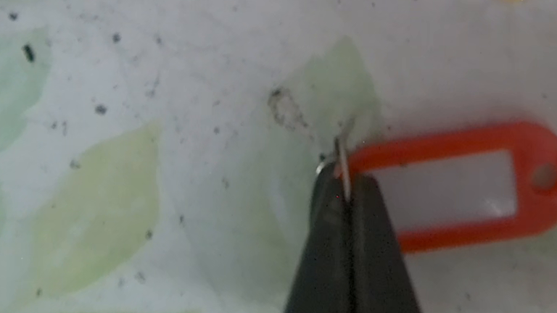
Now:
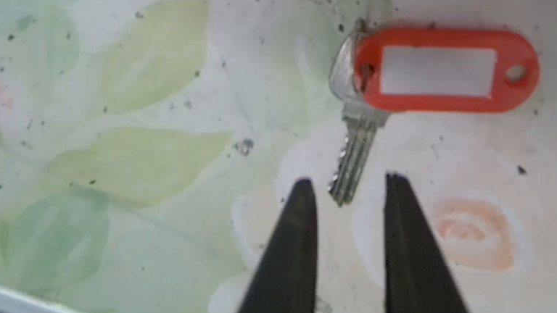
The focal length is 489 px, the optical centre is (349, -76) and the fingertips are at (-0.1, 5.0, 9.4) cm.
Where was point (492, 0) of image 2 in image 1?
[507, 103]
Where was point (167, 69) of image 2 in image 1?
[113, 232]
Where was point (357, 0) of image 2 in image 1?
[338, 120]
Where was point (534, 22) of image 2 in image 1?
out of view
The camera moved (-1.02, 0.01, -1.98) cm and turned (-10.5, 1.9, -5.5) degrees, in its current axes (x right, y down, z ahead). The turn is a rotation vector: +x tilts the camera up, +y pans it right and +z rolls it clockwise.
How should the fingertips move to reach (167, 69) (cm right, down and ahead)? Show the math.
Match in image 1: (113, 232)
Lens distortion: small
With the camera's turn undone = (113, 232) rotated by (10.5, -1.9, 5.5) degrees = (92, 100)
Disparity in x = 92 - 167 = -75 px
Pixels from centre = 92 - 349 = -257 px
Depth = (focal length * move right - pixels from centre * move ahead) / disparity = (489 * (-1.02) - (-257) * (-1.98)) / (-75) = (-498.78 - 508.86) / (-75) = -1007.64 / (-75) = 13.4 cm
Right of the camera: about -5.0 cm
Down from the camera: about 3.7 cm
From the fingertips = (right, down, depth) - fingertips = (-5.0, 3.7, 13.4) - (-0.1, 5.0, 9.4) = (-4.9, -1.3, 4.0) cm
Between the fingers? no
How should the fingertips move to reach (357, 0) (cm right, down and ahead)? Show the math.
Match in image 1: (338, 120)
Lens distortion: small
With the camera's turn undone = (338, 120) rotated by (10.5, -1.9, 5.5) degrees = (309, 20)
Disparity in x = 309 - 357 = -48 px
Pixels from centre = 309 - 349 = -40 px
Depth = (focal length * move right - pixels from centre * move ahead) / disparity = (489 * (-1.02) - (-40) * (-1.98)) / (-48) = (-498.78 - 79.2) / (-48) = -577.98 / (-48) = 12.0 cm
Right of the camera: about 0.2 cm
Down from the camera: about 1.7 cm
From the fingertips = (right, down, depth) - fingertips = (0.2, 1.7, 12.0) - (-0.1, 5.0, 9.4) = (0.3, -3.3, 2.6) cm
Between the fingers? no
